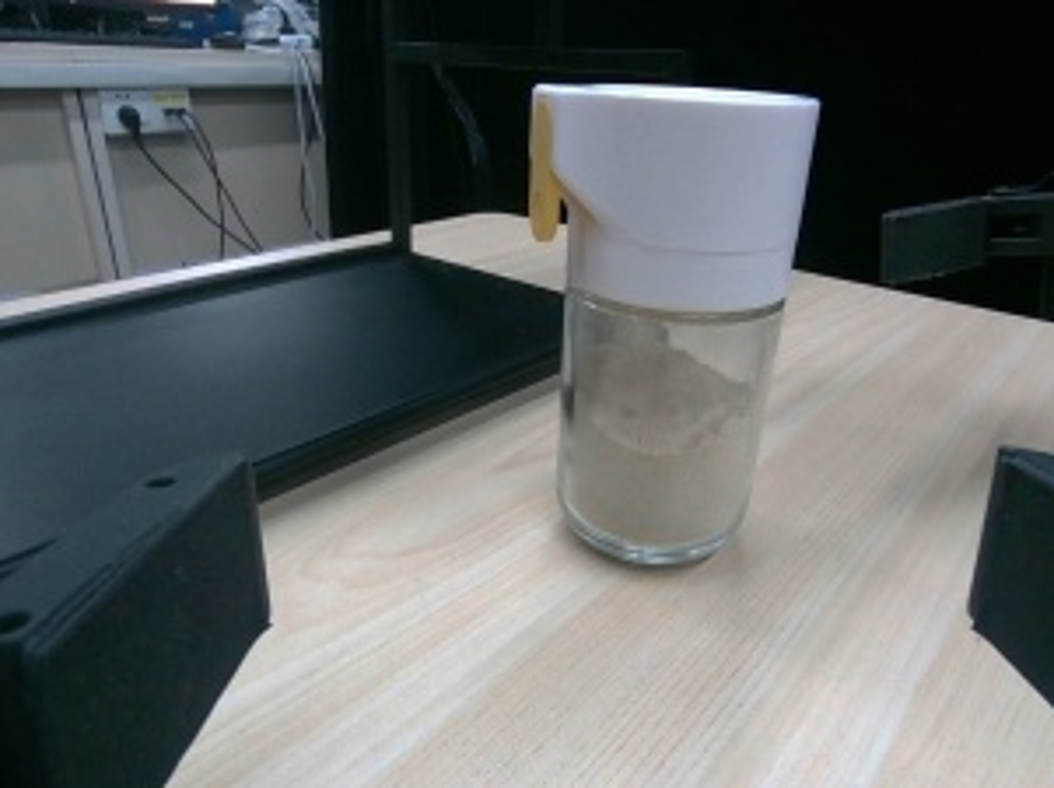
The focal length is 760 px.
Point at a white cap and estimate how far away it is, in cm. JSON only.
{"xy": [674, 166], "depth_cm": 18.5}
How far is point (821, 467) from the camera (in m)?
0.31
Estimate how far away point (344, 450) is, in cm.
29.3
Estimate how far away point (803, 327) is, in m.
0.48
